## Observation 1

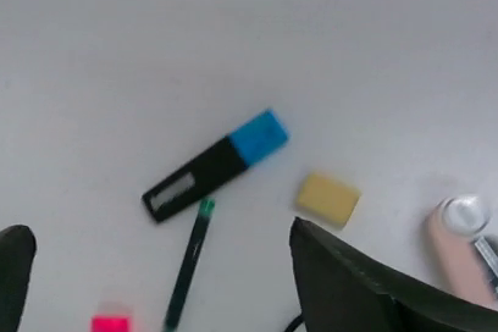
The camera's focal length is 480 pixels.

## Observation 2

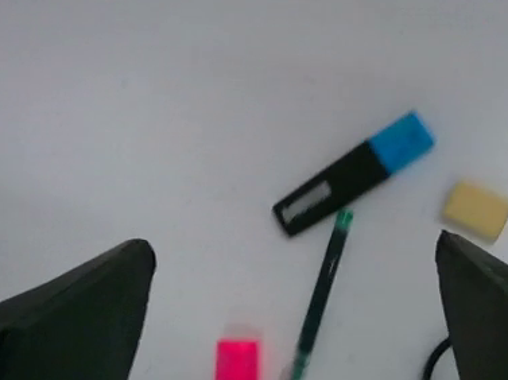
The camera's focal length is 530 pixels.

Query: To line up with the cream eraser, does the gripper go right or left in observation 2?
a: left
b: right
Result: b
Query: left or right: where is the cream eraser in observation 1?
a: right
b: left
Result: a
